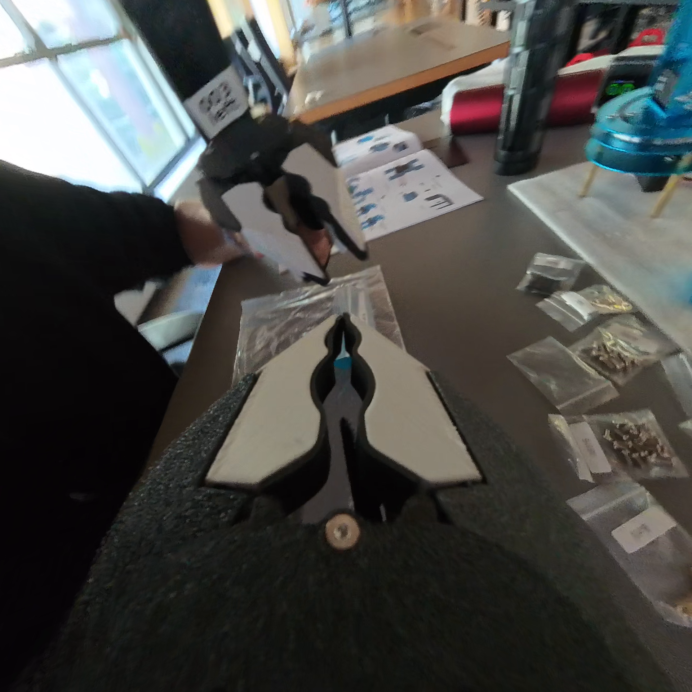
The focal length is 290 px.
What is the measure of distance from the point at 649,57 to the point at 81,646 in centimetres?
68.8

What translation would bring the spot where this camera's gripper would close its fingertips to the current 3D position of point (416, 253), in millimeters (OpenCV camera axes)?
(85, -95, 195)

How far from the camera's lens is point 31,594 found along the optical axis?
25.0cm

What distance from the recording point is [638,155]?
0.838ft

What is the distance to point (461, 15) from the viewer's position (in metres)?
3.428

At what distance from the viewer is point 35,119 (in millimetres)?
1712

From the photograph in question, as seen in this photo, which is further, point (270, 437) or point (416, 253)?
point (416, 253)

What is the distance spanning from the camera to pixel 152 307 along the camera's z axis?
1.962m

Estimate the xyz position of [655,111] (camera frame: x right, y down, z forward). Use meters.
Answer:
(0.273, -0.207, 0.256)

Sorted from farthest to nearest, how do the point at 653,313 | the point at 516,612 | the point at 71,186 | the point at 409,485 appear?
the point at 71,186
the point at 653,313
the point at 409,485
the point at 516,612

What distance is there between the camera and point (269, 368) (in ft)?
0.318

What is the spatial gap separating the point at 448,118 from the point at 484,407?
1.842ft

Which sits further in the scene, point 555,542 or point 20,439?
point 20,439

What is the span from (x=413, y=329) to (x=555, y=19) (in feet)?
1.117

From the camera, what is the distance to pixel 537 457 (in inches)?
7.27

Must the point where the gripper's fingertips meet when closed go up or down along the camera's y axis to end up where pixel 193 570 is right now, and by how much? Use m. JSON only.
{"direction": "down", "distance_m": 0.051}

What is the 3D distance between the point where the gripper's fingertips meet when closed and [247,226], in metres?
0.083

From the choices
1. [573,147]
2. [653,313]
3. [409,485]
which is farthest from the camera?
[573,147]

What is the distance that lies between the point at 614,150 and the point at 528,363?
22.4 cm

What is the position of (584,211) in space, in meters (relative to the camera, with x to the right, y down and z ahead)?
(0.255, -0.144, 0.310)

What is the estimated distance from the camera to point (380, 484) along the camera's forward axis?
7.2 cm

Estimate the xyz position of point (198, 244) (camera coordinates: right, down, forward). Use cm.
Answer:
(-22.0, -15.2, 43.5)

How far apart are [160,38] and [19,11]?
297.4cm

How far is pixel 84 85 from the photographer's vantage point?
2.092 metres

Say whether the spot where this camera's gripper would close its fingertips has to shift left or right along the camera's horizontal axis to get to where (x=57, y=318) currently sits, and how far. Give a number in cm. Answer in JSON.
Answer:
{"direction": "left", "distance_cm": 28.6}

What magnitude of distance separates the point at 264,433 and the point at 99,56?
3.714 metres

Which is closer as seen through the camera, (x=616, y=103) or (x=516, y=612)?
(x=516, y=612)
